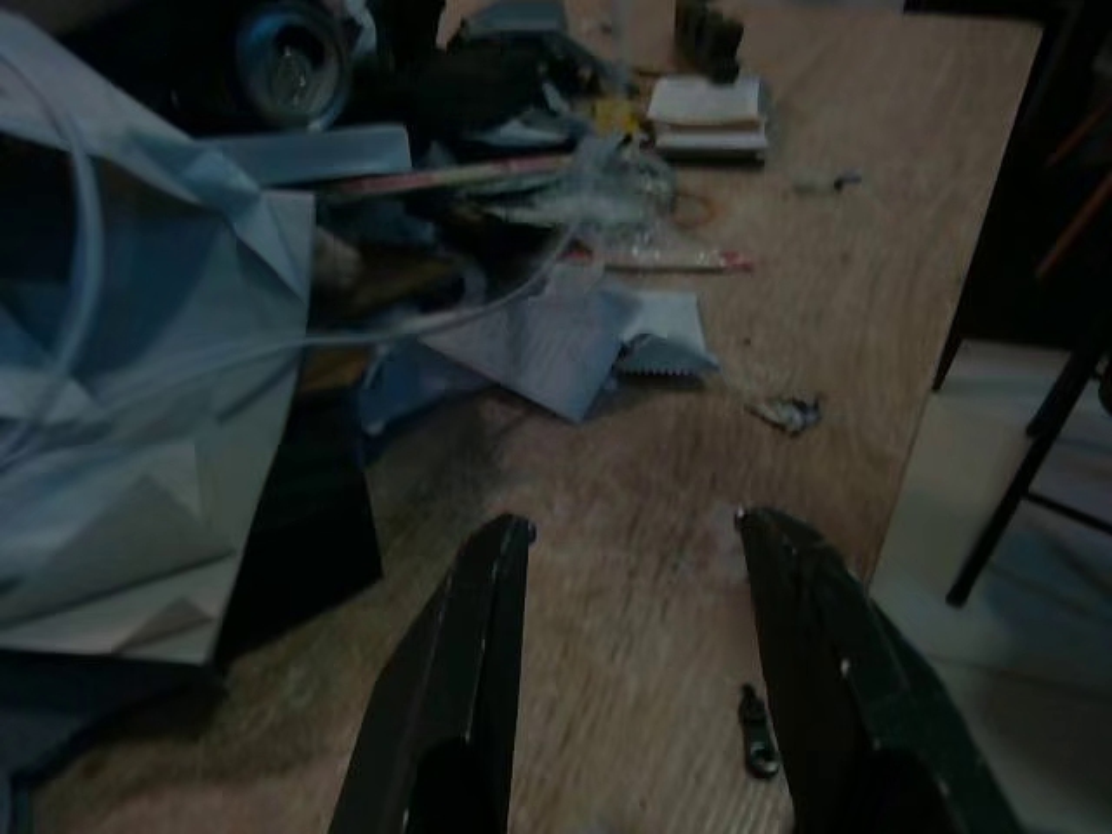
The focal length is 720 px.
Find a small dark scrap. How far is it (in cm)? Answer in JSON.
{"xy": [761, 760], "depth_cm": 16.9}
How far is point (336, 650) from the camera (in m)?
0.19
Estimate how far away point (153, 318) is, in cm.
19.8
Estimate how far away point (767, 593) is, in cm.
9.8
